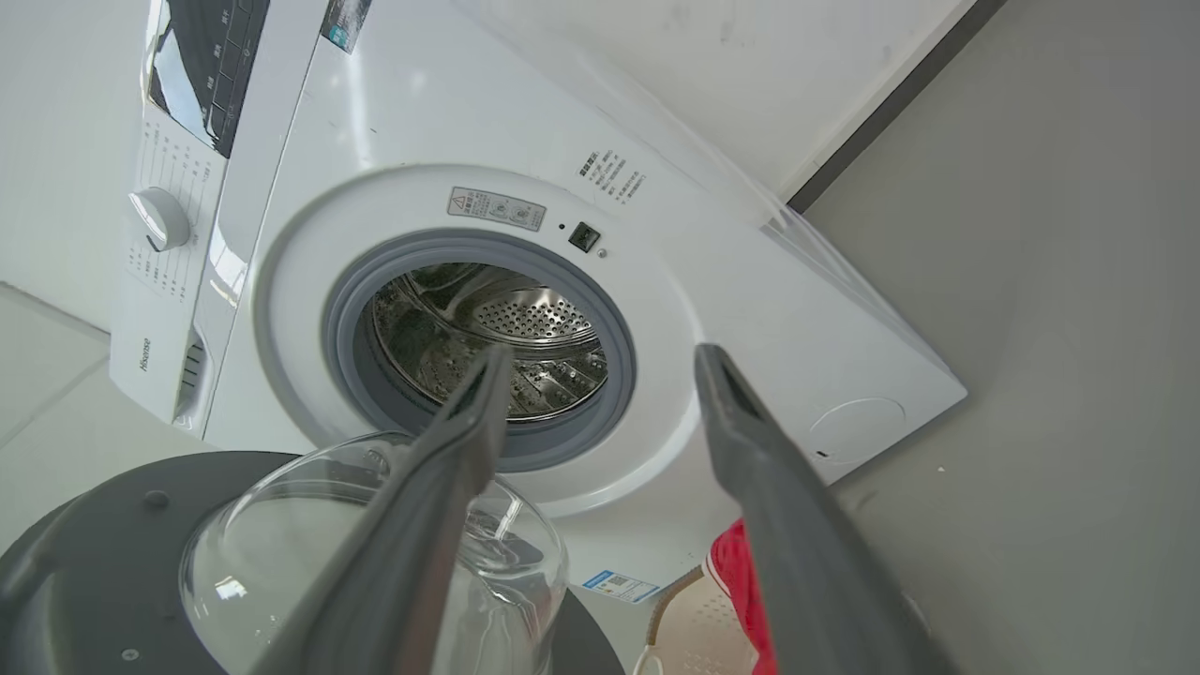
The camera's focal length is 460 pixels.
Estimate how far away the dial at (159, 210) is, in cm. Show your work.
Real size ≈ 5.4 cm
Edges: (149, 188), (176, 247)
Apparent size = √((176 - 149)² + (247 - 188)²) = 65 px
Distance from the camera = focal length · real size / apparent size = 460 · 5.4 / 65 = 38.2 cm
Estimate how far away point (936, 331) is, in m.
0.613
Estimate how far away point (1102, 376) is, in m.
0.435
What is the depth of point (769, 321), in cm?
45.0
